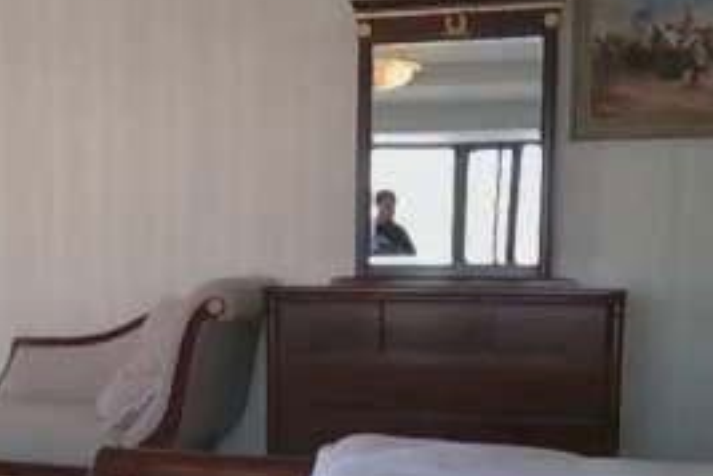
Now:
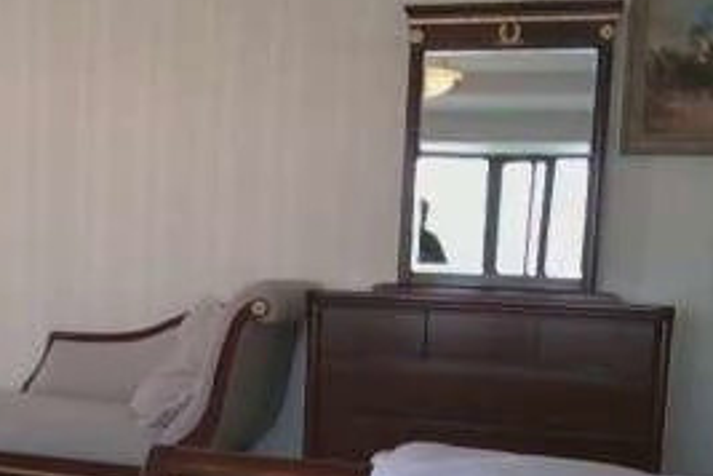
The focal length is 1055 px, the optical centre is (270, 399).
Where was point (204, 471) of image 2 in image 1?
[162, 471]
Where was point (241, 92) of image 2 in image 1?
[194, 92]
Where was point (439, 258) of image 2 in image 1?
[407, 249]
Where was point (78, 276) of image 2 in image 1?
[40, 281]
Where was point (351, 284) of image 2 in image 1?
[309, 280]
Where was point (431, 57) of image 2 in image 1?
[382, 50]
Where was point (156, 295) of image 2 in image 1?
[117, 297]
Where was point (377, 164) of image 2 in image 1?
[331, 158]
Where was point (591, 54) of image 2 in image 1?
[536, 42]
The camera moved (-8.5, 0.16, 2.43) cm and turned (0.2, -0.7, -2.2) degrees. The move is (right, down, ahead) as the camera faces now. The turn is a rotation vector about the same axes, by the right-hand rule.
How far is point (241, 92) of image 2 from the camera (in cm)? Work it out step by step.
Same point in image 1: (194, 92)
Lens distortion: small
Without the rotation = (194, 92) rotated by (-0.2, 0.7, 2.2) degrees = (219, 94)
Shift in x = 219 - 241 = -22 px
Pixels from centre = 219 - 270 = -51 px
Depth = (focal length * move right - pixels from centre * move ahead) / shift = (1055 * (-8.5) - (-51) * 2.43) / (-22) = (-8967.5 - (-123.93)) / (-22) = -8843.57 / (-22) = 402.0 cm
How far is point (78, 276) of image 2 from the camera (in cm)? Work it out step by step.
Same point in image 1: (40, 281)
Lens distortion: small
Without the rotation = (40, 281) rotated by (-0.2, 0.7, 2.2) degrees = (58, 277)
Shift in x = 58 - 78 = -20 px
Pixels from centre = 58 - 270 = -212 px
Depth = (focal length * move right - pixels from centre * move ahead) / shift = (1055 * (-8.5) - (-212) * 2.43) / (-20) = (-8967.5 - (-515.16)) / (-20) = -8452.34 / (-20) = 422.6 cm
